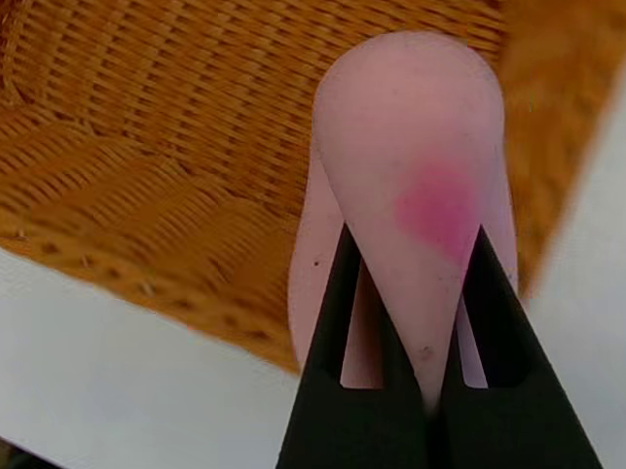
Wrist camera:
<question>Point (134, 77) and point (576, 168): which of them is farther from the lens? Reply in plain English.</question>
<answer>Farther: point (134, 77)</answer>
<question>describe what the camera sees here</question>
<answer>A black two-fingered gripper with a smooth, rounded pink piece between and behind its fingers is over an orange-brown woven basket on a white surface.</answer>
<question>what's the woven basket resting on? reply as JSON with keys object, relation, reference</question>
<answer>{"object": "woven basket", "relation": "on", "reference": "white surface"}</answer>
<question>Depth to the basket at (108, 77), please. Reply in plain English.</question>
<answer>Roughly 12.0 inches.</answer>
<question>What's the 3D distance the basket at (108, 77) to point (248, 81)? Reply in plain English.</question>
<answer>Around 2.7 inches, point to point.</answer>
<question>Tell me how far it is between point (255, 224) and point (134, 77). Reply in plain English.</question>
<answer>My estimate is 3.9 inches.</answer>
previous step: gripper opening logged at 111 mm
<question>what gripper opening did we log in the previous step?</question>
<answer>111 mm</answer>
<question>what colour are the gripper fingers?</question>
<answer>black</answer>
